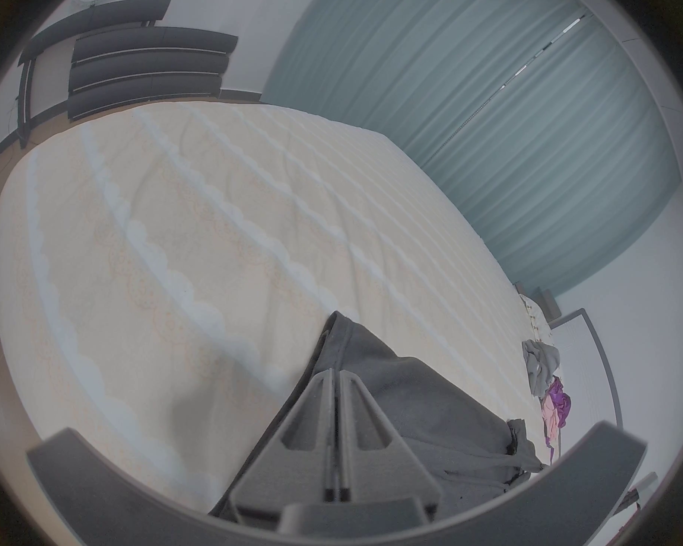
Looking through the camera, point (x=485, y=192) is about 119 cm away.
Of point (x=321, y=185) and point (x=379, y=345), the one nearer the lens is point (x=379, y=345).
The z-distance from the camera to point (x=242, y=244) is 14 cm.
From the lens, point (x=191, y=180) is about 14 cm away.
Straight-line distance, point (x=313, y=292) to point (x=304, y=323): 3 cm.
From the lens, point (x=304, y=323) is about 14 cm away.
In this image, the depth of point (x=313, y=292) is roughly 16 cm.
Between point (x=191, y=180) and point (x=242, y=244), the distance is 9 cm.
